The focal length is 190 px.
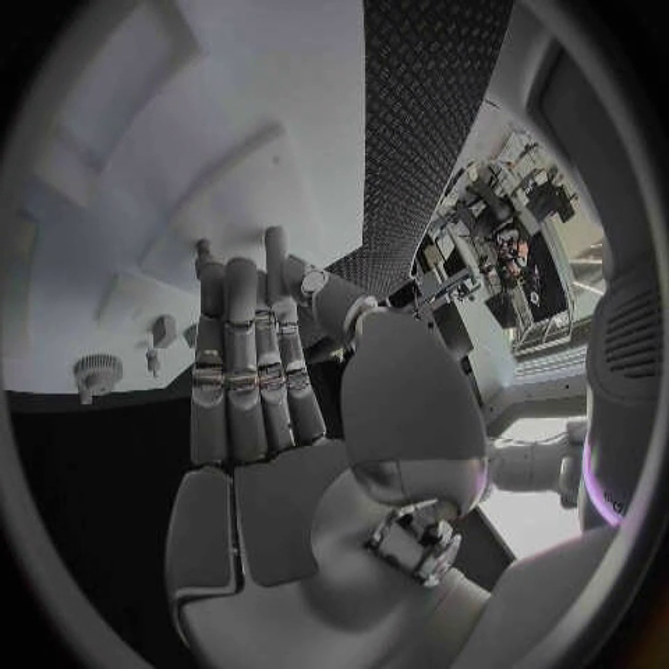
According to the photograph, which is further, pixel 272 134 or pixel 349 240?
pixel 349 240

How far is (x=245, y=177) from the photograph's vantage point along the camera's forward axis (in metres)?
0.08

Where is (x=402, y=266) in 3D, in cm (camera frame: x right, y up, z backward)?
(16.0, 11.6, -38.4)

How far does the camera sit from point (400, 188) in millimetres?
164

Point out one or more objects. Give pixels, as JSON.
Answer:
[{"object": "board", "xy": [154, 166]}]

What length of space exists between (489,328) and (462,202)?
172.3 centimetres

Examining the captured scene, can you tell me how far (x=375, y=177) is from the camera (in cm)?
13.8

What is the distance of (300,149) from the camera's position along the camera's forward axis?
0.09 m

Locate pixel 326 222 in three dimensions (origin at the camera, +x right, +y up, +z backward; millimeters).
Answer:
(-2, 79, -155)

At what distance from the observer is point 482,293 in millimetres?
2418

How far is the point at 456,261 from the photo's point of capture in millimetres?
1149

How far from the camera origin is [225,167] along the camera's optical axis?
0.239ft

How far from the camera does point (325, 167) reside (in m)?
0.11

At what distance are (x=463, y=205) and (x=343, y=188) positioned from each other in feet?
8.02

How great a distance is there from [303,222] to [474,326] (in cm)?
346.8

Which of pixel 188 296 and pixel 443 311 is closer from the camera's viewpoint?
pixel 188 296

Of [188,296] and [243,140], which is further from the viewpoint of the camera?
[188,296]

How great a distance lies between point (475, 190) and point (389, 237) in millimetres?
2540
